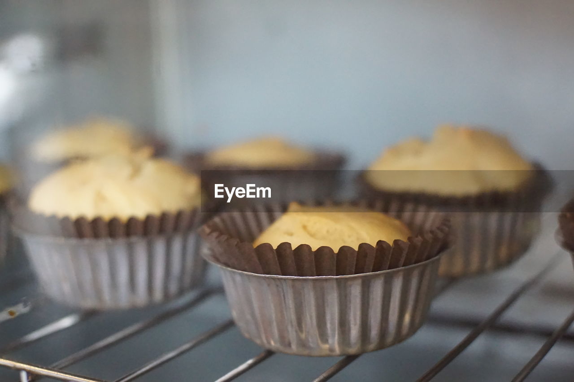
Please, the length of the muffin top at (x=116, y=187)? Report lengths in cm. 6.2 centimeters.
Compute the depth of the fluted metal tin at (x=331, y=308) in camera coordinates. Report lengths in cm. 27.3 centimeters.
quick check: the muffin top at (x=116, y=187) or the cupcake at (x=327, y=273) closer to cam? The cupcake.
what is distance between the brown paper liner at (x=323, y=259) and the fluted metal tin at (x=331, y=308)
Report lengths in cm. 1.7 centimeters.
